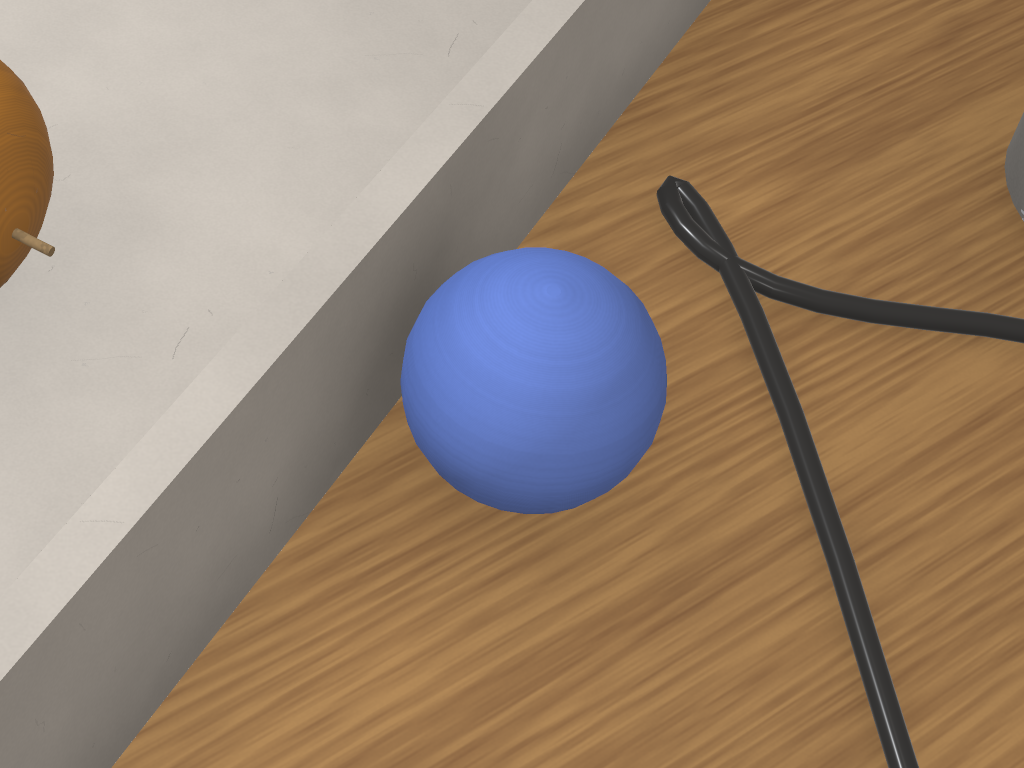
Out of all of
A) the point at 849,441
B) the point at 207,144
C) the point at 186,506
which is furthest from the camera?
the point at 207,144

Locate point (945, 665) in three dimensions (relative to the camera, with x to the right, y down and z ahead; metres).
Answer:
(0.100, 0.065, 0.449)

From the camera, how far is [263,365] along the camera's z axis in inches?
15.04

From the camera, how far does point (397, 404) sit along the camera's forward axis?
477 millimetres

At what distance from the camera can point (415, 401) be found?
0.433 meters

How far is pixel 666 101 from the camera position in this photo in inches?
22.17

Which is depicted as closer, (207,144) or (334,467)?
(334,467)

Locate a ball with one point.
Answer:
(534, 380)

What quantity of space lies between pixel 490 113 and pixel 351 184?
0.089 metres

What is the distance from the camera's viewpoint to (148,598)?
37.8 cm

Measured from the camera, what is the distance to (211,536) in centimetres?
39.6

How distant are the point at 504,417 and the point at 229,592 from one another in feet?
0.234

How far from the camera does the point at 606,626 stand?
0.444 meters

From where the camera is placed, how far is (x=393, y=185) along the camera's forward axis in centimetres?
41.9

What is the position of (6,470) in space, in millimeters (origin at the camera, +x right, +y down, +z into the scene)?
(-116, 20, 445)

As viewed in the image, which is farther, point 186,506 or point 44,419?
point 44,419

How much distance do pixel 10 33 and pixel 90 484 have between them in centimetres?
15.9
